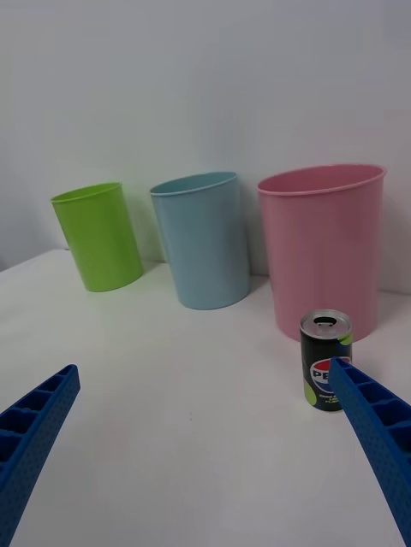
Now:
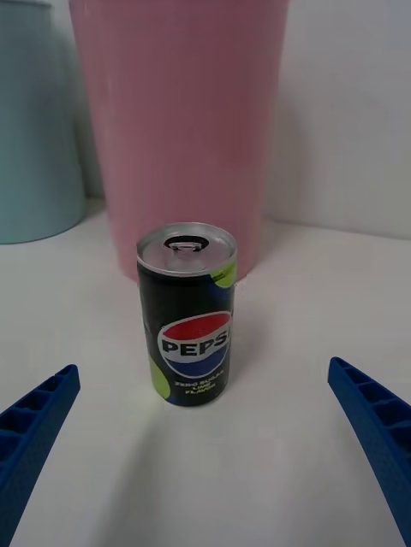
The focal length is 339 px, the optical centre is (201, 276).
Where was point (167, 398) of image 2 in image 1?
[314, 405]
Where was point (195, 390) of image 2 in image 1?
[331, 400]
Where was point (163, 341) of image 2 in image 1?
[313, 370]
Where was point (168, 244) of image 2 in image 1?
[315, 322]
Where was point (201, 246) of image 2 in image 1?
[333, 323]
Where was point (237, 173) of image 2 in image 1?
[356, 273]
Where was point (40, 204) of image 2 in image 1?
[227, 285]
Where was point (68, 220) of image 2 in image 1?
[241, 294]
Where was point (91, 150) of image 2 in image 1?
[253, 245]
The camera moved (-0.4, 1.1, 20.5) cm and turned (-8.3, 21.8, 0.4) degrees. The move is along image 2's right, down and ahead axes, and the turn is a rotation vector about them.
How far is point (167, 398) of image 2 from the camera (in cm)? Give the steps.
In image 1: (314, 405)
Lens distortion: small
Corrected for the turn = (314, 405) rotated by (8.3, -21.8, -0.4) degrees = (180, 346)
Parallax in y = 346 - 398 = -52 px
Pixels from centre = 346 - 276 = 70 px
Depth = (focal length · move down - pixels from centre · move ahead) / parallax = (339 · 1.1 - 70 · 20.5) / (-52) = (372.9 - 1435) / (-52) = -1062.1 / (-52) = 20.4 cm
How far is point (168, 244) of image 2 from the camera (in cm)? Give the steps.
In image 1: (315, 322)
Lens distortion: small
Corrected for the turn = (315, 322) rotated by (8.3, -21.8, -0.4) degrees = (182, 271)
Parallax in y = 271 - 244 = 27 px
Pixels from centre = 271 - 276 = -5 px
Depth = (focal length · move down - pixels from centre · move ahead) / parallax = (339 · 1.1 - (-5) · 20.5) / 27 = (372.9 - (-102.5)) / 27 = 475.4 / 27 = 17.6 cm
